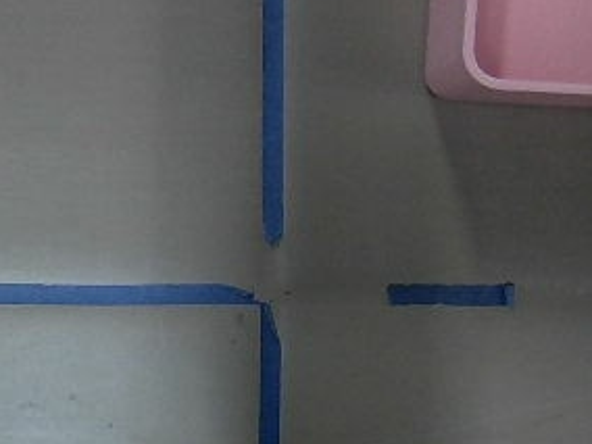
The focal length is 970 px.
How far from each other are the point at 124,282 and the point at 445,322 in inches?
6.17

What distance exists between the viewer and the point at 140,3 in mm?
462

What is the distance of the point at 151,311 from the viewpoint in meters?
0.463

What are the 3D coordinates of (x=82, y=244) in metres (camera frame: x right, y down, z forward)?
(-0.103, 0.011, 0.460)

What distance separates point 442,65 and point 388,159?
59mm

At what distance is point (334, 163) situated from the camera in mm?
472

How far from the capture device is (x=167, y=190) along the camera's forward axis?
1.522 feet

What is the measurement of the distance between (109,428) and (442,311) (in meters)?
0.172

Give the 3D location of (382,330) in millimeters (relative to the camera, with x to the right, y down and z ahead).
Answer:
(42, 53, 475)

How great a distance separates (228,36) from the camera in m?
0.466

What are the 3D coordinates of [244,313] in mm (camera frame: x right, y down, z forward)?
(-25, 45, 468)

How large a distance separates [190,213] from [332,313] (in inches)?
3.31

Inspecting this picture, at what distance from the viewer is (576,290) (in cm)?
48.4

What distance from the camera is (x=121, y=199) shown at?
1.515 ft

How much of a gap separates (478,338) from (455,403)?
0.110ft

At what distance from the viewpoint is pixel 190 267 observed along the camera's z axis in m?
0.465

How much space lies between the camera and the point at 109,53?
1.512ft

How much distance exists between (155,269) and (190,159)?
0.184 ft
